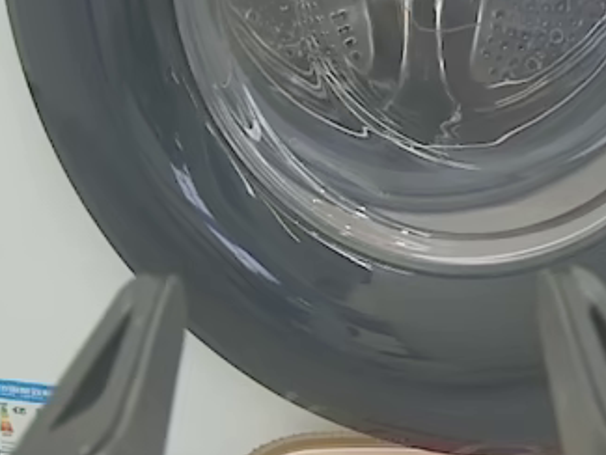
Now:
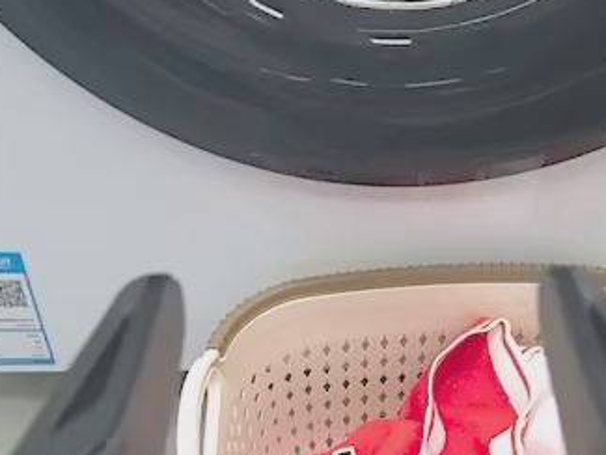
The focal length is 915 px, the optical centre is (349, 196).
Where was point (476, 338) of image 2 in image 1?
out of view
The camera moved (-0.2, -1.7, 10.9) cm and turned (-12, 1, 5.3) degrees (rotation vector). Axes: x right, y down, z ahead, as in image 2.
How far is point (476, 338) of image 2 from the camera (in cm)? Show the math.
Match in image 1: out of view, so can't triangulate
Depth by eye ≈ 52.1 cm
